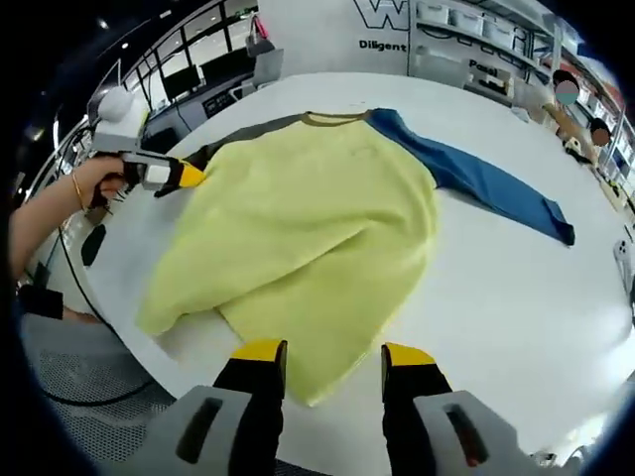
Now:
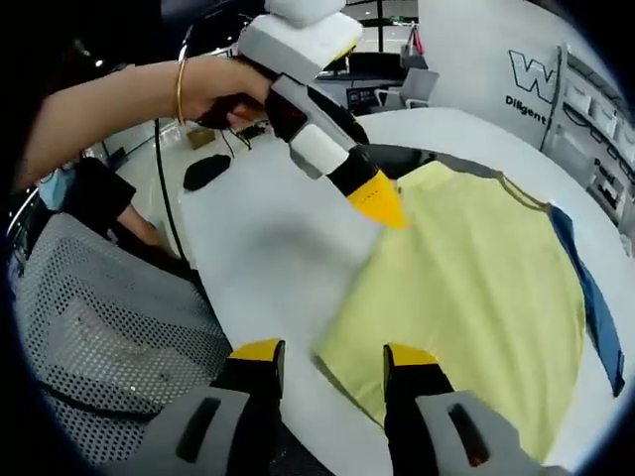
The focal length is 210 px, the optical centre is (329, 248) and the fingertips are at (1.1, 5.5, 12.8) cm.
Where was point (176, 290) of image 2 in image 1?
[92, 331]
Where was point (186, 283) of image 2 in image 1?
[97, 325]
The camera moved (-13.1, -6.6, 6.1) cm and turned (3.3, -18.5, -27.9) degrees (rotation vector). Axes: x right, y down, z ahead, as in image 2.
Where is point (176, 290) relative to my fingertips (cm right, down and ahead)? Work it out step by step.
In image 1: (92, 331)
Lens distortion: too large to triangulate
Depth ≈ 15.1 cm
Right of the camera ≈ -14.0 cm
Down from the camera ≈ 3.8 cm
From the fingertips = (right, down, depth) − fingertips = (-14.0, 3.8, 15.1) − (1.1, 5.5, 12.8) = (-15.1, -1.7, 2.3) cm
If I closed now, would that point be between the fingertips? no
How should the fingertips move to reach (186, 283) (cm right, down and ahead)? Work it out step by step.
In image 1: (97, 325)
Lens distortion: too large to triangulate
Depth ≈ 16.6 cm
Right of the camera ≈ -13.8 cm
Down from the camera ≈ 3.3 cm
From the fingertips = (right, down, depth) − fingertips = (-13.8, 3.3, 16.6) − (1.1, 5.5, 12.8) = (-14.9, -2.2, 3.8) cm
If I closed now, would that point be between the fingertips? no
